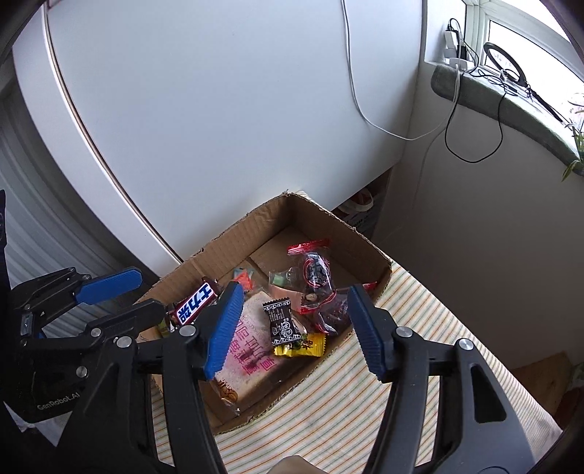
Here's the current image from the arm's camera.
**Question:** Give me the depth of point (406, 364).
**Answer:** I'd estimate 5.6 cm.

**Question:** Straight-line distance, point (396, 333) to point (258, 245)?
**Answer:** About 24.7 cm apart.

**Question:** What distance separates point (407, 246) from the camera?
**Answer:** It's roughly 75.2 cm from the lens.

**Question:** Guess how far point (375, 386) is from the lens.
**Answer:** Estimated at 18.9 cm.

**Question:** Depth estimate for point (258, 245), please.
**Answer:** Estimated at 30.3 cm.

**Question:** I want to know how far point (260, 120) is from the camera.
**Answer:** The depth is 25.2 cm.

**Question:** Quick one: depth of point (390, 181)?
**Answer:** Around 67.2 cm.

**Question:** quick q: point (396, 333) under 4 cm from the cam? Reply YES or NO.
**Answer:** NO

